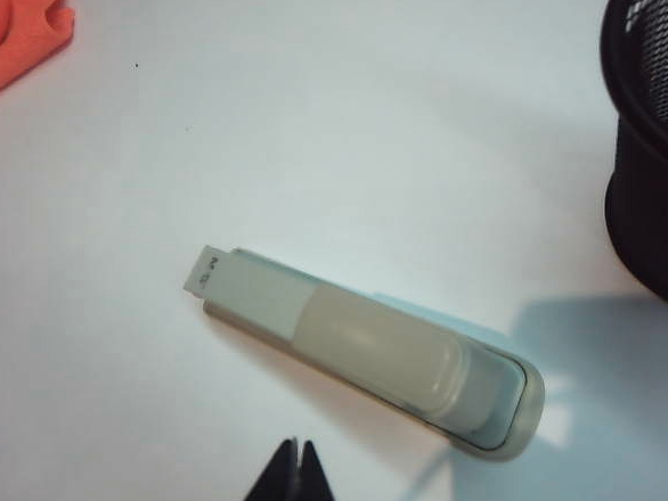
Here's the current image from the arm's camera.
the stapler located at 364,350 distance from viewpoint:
16.7 centimetres.
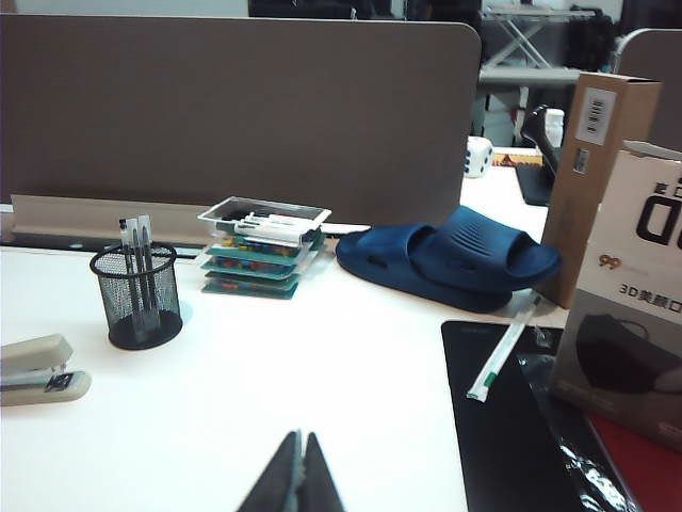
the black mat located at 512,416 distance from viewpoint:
47.2 centimetres.
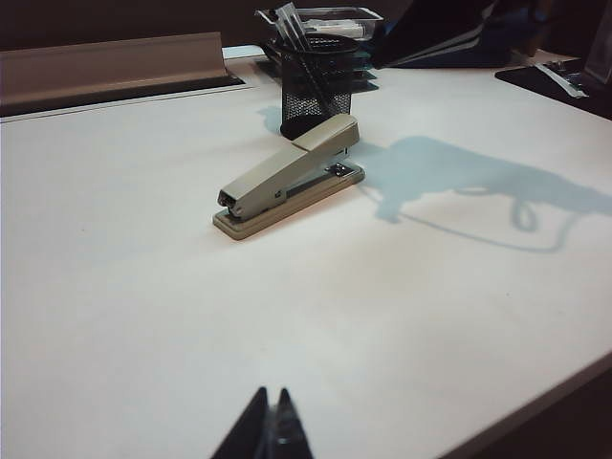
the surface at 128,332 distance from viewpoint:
27.3 centimetres.
